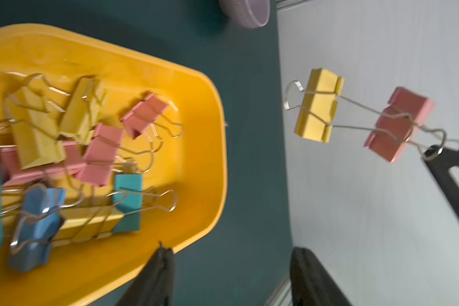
Would nudging the pale yellow clip at [40, 150] rightward in the camera's view give it more room from the pink clip at [406, 102]?
no
To stop the pink clip at [406, 102] from being pushed sideways into the pale yellow clip at [40, 150], which side of the pink clip at [406, 102] should a stopper go on, left or right, as the camera sees it?
left
